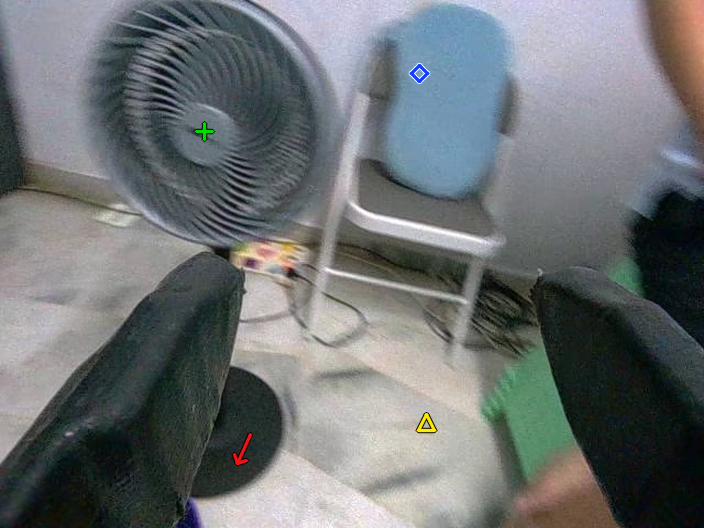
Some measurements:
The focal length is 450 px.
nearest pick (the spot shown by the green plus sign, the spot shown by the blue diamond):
spot shown by the green plus sign
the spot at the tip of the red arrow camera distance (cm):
85.3
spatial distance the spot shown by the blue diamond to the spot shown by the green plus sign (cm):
75.5
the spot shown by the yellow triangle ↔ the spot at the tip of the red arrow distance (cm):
42.9
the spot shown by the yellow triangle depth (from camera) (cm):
103.3
